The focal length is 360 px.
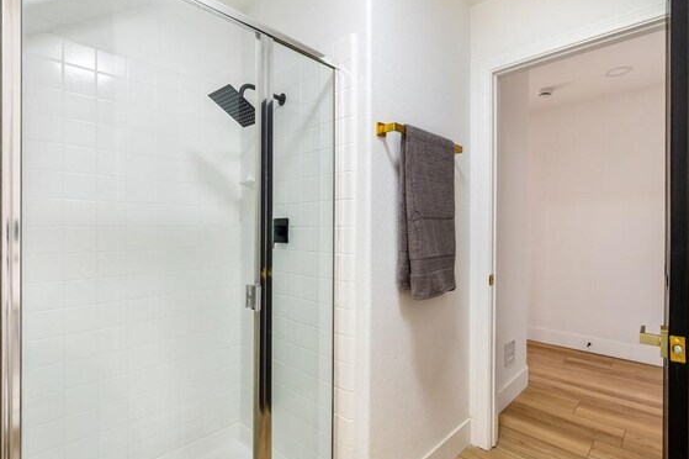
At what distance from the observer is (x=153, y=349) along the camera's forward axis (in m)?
1.76

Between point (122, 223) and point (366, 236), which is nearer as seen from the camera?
point (366, 236)

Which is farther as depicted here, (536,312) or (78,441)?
(536,312)

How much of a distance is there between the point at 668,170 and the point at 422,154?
0.83 meters

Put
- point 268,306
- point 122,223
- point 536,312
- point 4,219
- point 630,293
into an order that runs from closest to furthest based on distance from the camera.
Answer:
point 4,219
point 268,306
point 122,223
point 630,293
point 536,312

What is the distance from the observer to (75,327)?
5.08 ft

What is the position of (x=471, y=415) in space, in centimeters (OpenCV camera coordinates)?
(71, 103, 194)

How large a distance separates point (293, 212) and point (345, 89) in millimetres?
534

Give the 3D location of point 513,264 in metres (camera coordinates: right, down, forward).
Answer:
(1.17, 0.24, 2.42)

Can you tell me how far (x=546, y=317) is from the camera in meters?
3.61

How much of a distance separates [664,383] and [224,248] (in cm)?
185

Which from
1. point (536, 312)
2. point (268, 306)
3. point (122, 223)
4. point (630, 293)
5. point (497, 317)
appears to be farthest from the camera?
point (536, 312)

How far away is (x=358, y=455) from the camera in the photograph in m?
1.40

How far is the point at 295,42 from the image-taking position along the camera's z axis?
1380 mm

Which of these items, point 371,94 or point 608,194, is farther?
point 608,194

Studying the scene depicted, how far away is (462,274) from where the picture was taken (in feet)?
6.21

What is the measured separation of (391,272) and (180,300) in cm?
109

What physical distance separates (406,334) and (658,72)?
2.93m

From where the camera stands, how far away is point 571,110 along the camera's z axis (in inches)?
135

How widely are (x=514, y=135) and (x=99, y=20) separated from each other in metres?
2.34

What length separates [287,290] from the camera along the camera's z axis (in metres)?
1.46

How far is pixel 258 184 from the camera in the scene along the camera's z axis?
1.36 m

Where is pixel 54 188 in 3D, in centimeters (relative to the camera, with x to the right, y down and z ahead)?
(-114, -16, 150)
